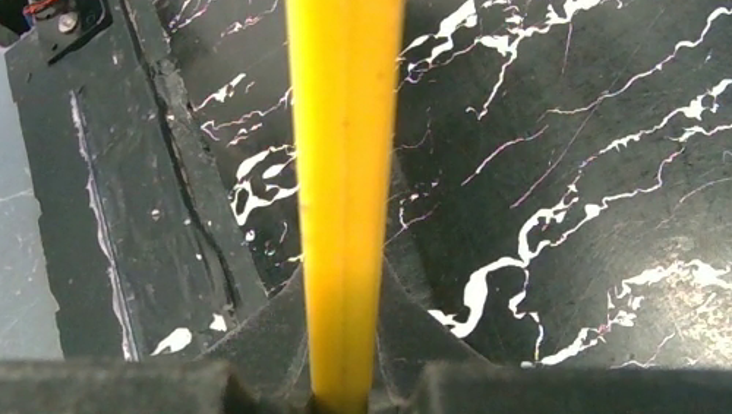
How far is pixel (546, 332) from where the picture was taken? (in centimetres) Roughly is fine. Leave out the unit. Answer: 30
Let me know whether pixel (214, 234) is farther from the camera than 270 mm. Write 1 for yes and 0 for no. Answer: 1
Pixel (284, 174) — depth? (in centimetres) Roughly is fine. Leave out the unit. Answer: 39
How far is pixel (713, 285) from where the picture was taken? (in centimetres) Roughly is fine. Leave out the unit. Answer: 28
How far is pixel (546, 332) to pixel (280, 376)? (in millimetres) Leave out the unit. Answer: 251
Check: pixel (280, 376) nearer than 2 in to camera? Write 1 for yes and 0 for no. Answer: 0
